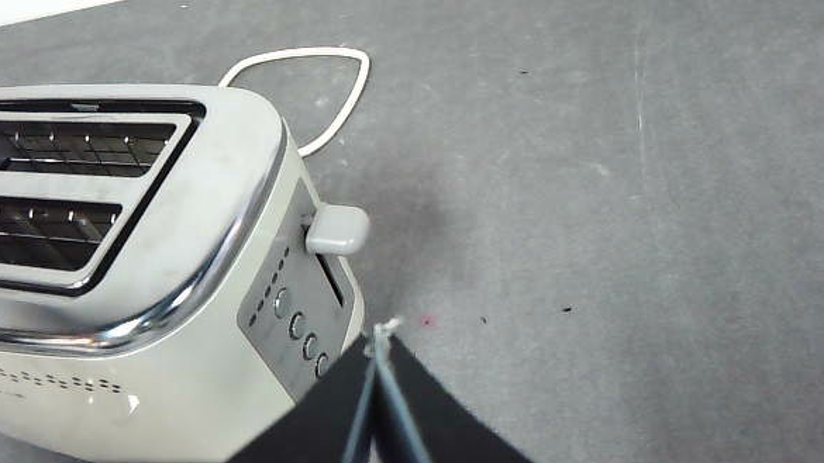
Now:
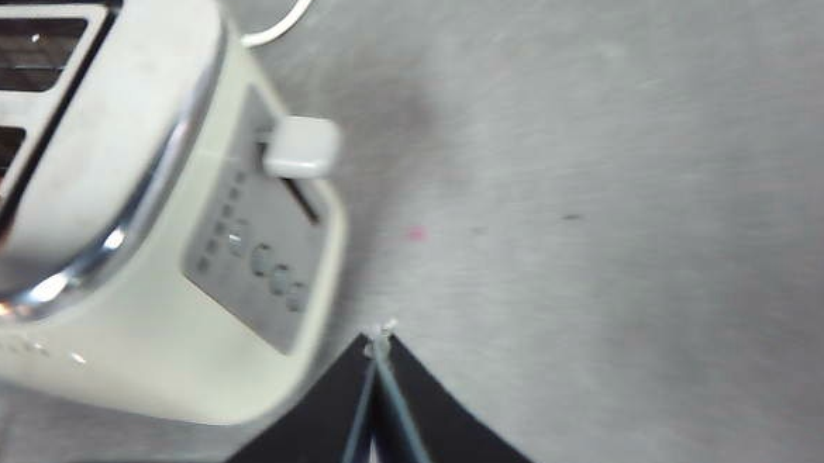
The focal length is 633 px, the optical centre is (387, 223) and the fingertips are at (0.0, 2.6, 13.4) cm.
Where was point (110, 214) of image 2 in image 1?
[191, 268]
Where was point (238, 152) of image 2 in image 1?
[287, 232]
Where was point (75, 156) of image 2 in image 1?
[163, 224]
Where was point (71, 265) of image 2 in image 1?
[153, 308]
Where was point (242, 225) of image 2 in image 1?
[286, 293]
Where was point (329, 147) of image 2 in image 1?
[361, 229]
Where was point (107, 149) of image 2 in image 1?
[190, 220]
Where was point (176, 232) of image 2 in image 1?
[237, 290]
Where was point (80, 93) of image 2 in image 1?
[170, 177]
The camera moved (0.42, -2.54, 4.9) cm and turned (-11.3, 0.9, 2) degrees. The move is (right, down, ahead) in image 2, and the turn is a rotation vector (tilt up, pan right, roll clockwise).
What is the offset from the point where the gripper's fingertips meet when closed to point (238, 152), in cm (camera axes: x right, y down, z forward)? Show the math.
In image 1: (287, 232)
Lens distortion: small
Corrected for the turn = (287, 232) rotated by (11.3, -0.9, -2) degrees = (273, 109)
Disparity in y = 109 - 152 = -43 px
Pixels from centre = 109 - 223 = -114 px
Depth = (focal length × move down - pixels from centre × move ahead) / disparity = (633 × (-2.54) - (-114) × 4.9) / (-43) = (-1607.82 - (-558.6)) / (-43) = -1049.22 / (-43) = 24.4 cm
Right of the camera = (x - centre x) × depth / focal length = (238 - 387) × 24.4 / 633 = -5.7 cm
Down from the camera = (y - centre y) × depth / focal length = (152 - 223) × 24.4 / 633 = -2.7 cm
Offset = (right, down, depth) - fingertips = (-5.7, -2.7, 24.4) - (0.0, 2.6, 13.4) = (-5.7, -5.3, 11.0) cm
Would closing now pinch that exact spot? no
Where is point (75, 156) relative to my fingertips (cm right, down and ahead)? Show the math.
In image 1: (163, 224)
Lens distortion: small
Corrected for the turn = (163, 224) rotated by (11.3, -0.9, -2) degrees = (145, 106)
Disparity in x = 145 - 75 = 70 px
Pixels from centre = 145 - 387 = -242 px
Depth = (focal length × move right - pixels from centre × move ahead) / disparity = (633 × 0.42 - (-242) × 4.9) / 70 = (265.86 - (-1185.8)) / 70 = 1451.66 / 70 = 20.7 cm
Right of the camera = (x - centre x) × depth / focal length = (75 - 387) × 20.7 / 633 = -10.2 cm
Down from the camera = (y - centre y) × depth / focal length = (156 - 223) × 20.7 / 633 = -2.2 cm
Offset = (right, down, depth) - fingertips = (-10.2, -2.2, 20.7) - (0.0, 2.6, 13.4) = (-10.2, -4.8, 7.3) cm
Would closing now pinch that exact spot? no
